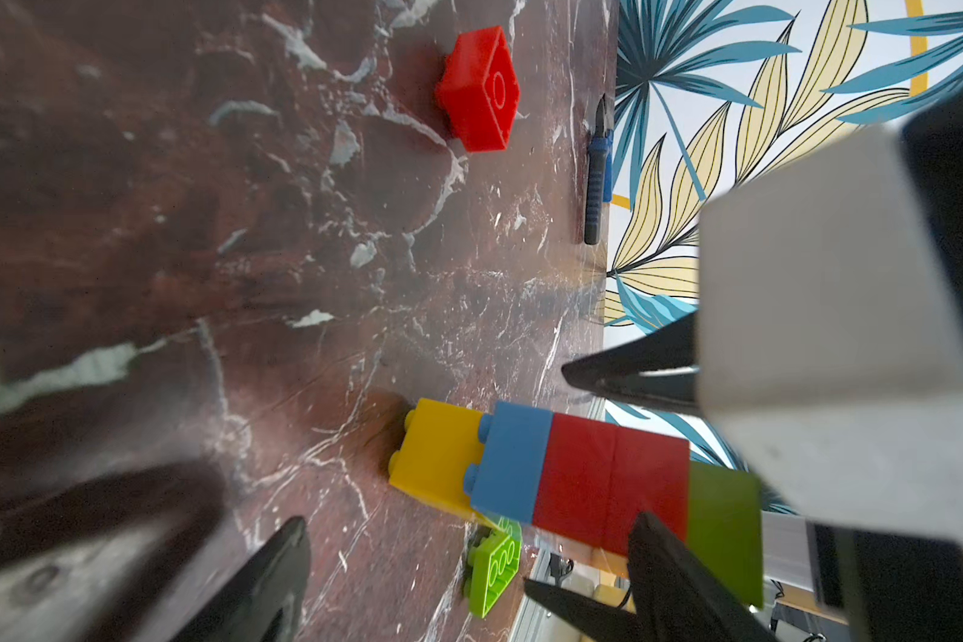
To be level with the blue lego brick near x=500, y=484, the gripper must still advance 2.2 centimetres.
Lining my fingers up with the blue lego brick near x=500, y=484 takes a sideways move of 0.9 centimetres right.
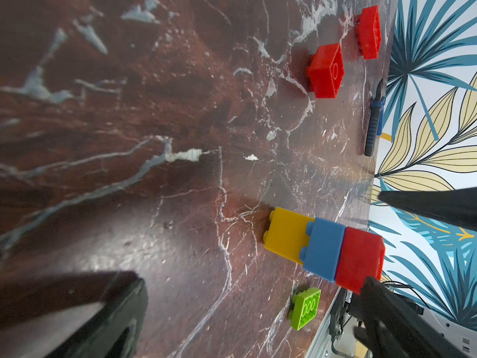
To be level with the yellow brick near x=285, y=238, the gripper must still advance 5.8 centimetres.
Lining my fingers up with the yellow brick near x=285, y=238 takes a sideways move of 2.3 centimetres right.
